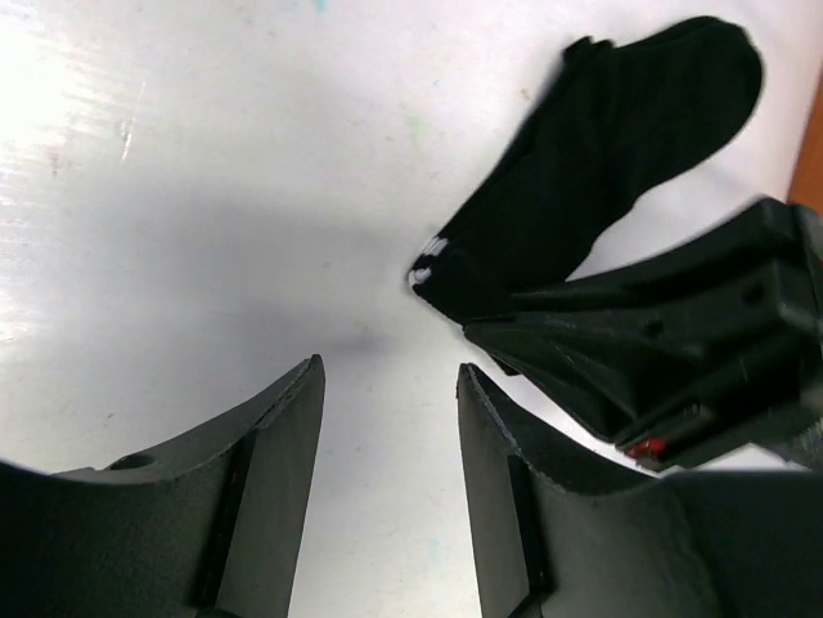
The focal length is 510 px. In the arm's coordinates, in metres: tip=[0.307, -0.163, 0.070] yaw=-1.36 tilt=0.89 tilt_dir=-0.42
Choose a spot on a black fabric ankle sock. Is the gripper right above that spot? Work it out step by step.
Black fabric ankle sock: pixel (633, 115)
Where the gripper would land: (304, 331)
Error right in the image ≈ 0.180 m
Error up in the image ≈ 0.097 m
Image right, in the arm's axes = (cos(yaw), sin(yaw)) = (cos(-1.36), sin(-1.36)) = (0.209, -0.978)
Image up, in the arm's axes = (-sin(yaw), cos(yaw)) = (0.978, 0.209)
Move = error right × image right + error up × image up = 0.180 × (0.209, -0.978) + 0.097 × (0.978, 0.209) = (0.132, -0.156) m
Goal = tip + move = (0.307, -0.163) + (0.132, -0.156) = (0.439, -0.319) m
Distance to move = √(0.132² + (-0.156)²) = 0.204 m
Lined up (within 0.02 m)? 0.204 ≥ 0.02, so no
